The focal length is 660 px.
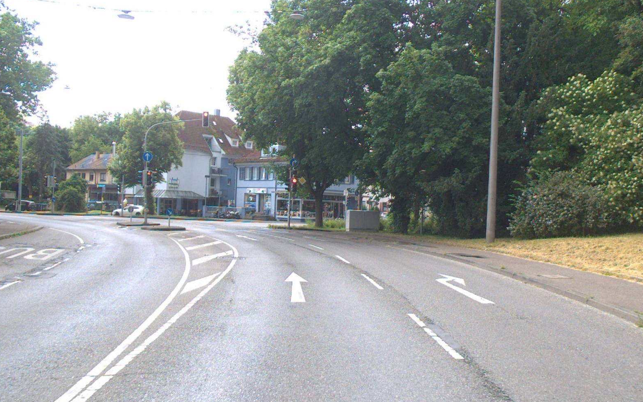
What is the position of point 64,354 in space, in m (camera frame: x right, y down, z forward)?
(-2.66, 1.51, 6.89)

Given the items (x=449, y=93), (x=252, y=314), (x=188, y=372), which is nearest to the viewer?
(x=188, y=372)

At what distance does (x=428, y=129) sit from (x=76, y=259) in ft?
49.4

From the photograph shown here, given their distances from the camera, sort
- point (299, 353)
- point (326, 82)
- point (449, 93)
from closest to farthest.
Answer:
point (299, 353) → point (449, 93) → point (326, 82)

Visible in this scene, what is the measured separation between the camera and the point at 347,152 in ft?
120

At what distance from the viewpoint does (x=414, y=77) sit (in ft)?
87.9

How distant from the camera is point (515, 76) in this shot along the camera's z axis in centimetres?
2889

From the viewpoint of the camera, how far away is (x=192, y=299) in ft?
35.6

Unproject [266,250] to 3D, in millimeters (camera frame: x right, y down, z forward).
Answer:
(-1920, 1644, 23233)

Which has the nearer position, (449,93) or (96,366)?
(96,366)

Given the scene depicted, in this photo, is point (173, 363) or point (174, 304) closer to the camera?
point (173, 363)

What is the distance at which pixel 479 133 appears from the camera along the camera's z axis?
27621 mm

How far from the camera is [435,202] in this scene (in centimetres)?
3018

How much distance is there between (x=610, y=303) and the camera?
10.2 metres

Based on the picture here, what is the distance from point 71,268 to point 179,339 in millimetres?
9667

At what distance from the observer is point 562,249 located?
19471 millimetres

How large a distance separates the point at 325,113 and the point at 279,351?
2682cm

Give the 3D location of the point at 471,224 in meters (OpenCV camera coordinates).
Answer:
(6.41, 0.95, 28.04)

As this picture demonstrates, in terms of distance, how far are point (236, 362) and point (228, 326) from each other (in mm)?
2015

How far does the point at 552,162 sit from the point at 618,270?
42.8ft

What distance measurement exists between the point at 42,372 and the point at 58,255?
572 inches

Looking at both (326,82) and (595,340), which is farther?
(326,82)

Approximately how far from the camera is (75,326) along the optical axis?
847 cm
